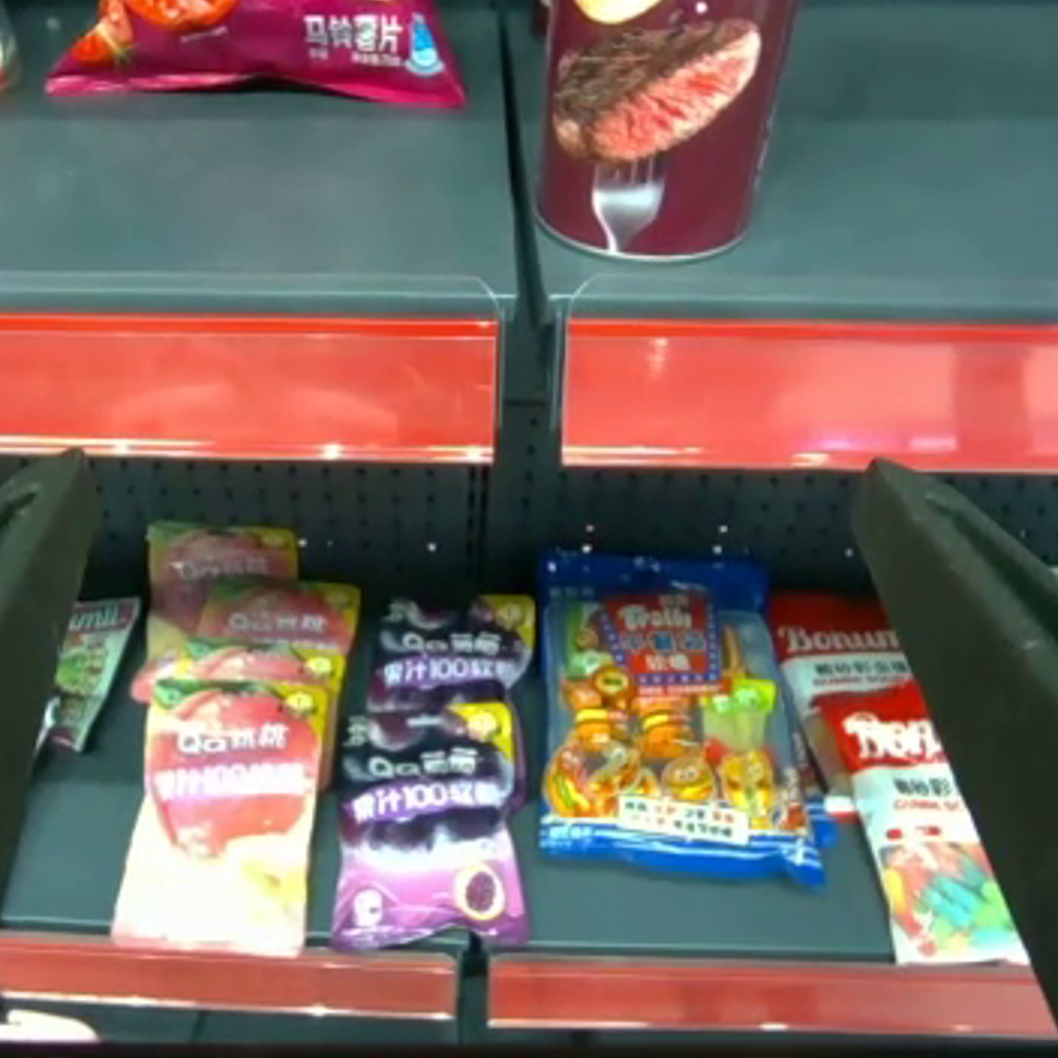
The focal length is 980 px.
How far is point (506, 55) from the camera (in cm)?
43.7
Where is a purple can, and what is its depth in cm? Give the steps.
Location: (665, 40)
Opposite edges: (544, 106), (766, 120)
Apparent size = √((766 - 544)² + (120 - 106)²) = 222 px
Actual size ≈ 6.0 cm
Distance from the camera = focal length × actual size / apparent size = 980 × 6.0 / 222 = 26.5 cm
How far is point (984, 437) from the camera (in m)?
0.26
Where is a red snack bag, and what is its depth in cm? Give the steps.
Location: (338, 34)
Opposite edges: (87, 31), (444, 42)
Apparent size = √((444 - 87)² + (42 - 31)²) = 357 px
Actual size ≈ 14.2 cm
Distance from the camera = focal length × actual size / apparent size = 980 × 14.2 / 357 = 39.0 cm
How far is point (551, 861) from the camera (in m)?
0.58
